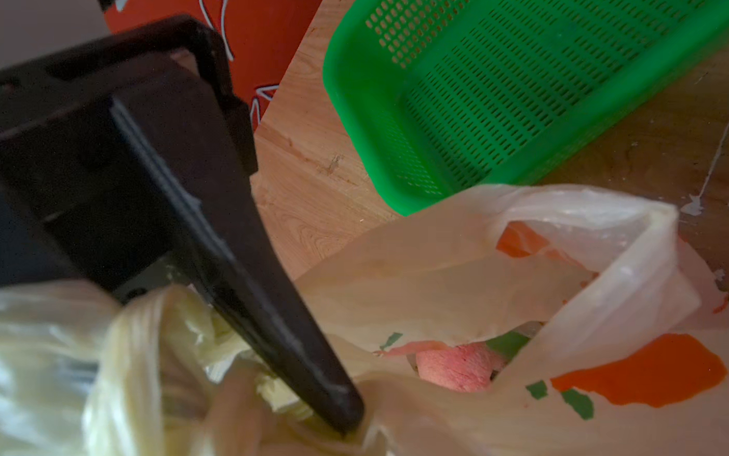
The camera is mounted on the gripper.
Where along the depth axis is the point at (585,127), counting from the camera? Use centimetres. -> Around 22.3 centimetres.
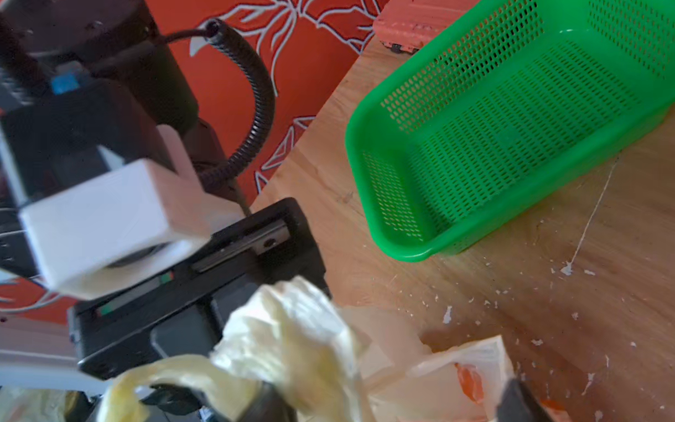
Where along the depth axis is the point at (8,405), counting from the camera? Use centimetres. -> Around 86.3 centimetres.
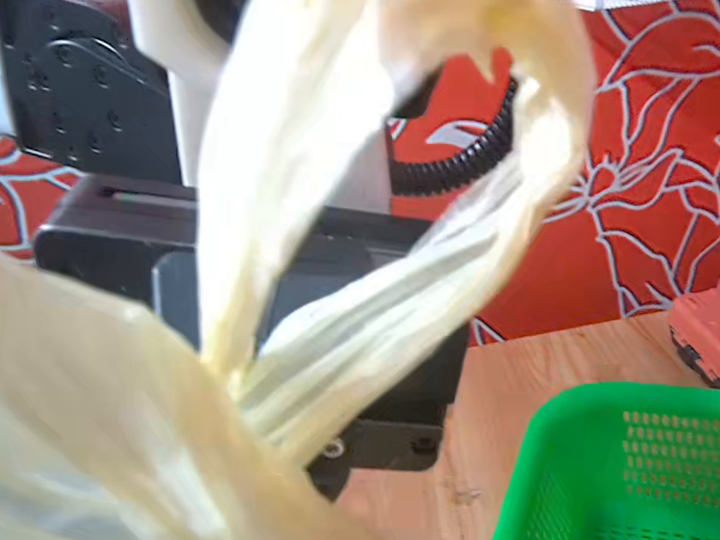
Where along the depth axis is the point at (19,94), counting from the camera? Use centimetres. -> Around 23.2 centimetres.
